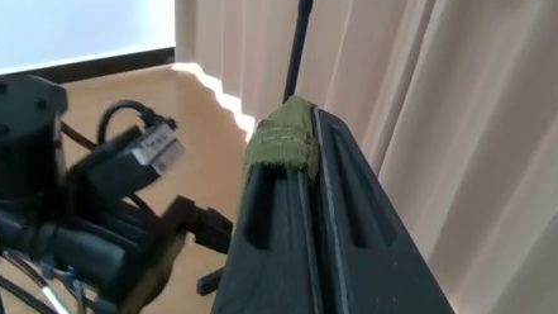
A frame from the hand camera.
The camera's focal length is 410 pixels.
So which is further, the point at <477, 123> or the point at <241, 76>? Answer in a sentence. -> Between the point at <477, 123> and the point at <241, 76>, the greater distance from the camera belongs to the point at <241, 76>.
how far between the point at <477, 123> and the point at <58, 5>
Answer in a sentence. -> The distance separating the point at <477, 123> and the point at <58, 5> is roughly 5.2 feet.
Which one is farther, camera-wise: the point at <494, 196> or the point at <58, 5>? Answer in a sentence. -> Between the point at <494, 196> and the point at <58, 5>, the one lying at greater depth is the point at <58, 5>.
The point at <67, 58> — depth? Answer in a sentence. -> Relative to the camera, the point at <67, 58> sits at a depth of 5.6 feet.
